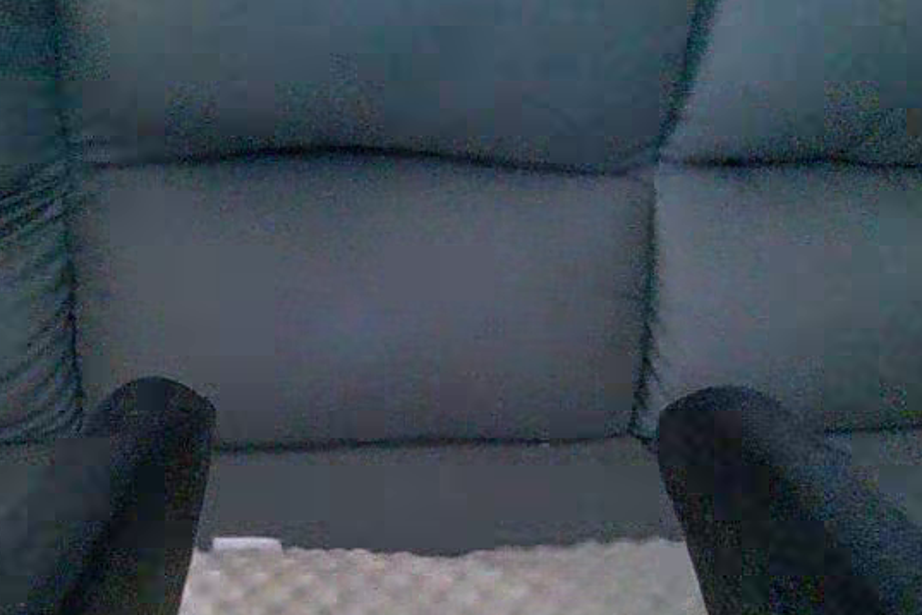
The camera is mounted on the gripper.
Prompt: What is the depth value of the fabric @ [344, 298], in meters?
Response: 0.574 m.

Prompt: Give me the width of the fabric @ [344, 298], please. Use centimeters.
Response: 23.8 cm.

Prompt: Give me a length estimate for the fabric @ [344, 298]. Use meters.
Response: 0.496 m.

